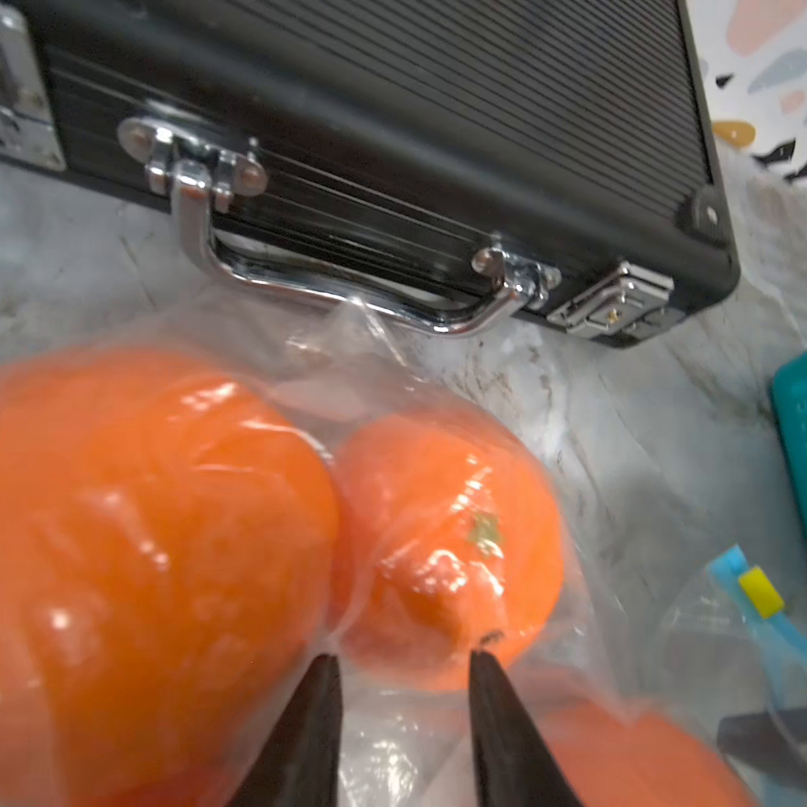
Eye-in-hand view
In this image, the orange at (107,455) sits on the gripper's left.
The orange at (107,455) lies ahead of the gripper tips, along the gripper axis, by 0.010m.
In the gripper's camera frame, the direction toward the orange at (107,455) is up.
